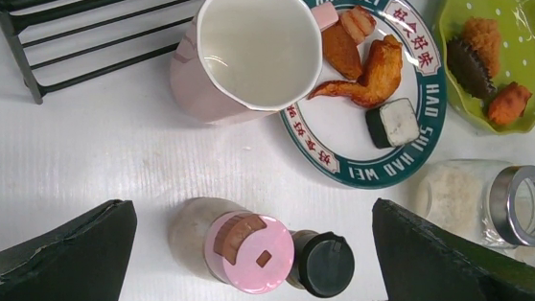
Edge to edge, the pink-capped jar spans 4.6cm.
From where the picture was taken, the lettered plate is about 38.7cm away.
Looking at the pink-capped jar and the pink mug, what sits nearer the lens is the pink-capped jar.
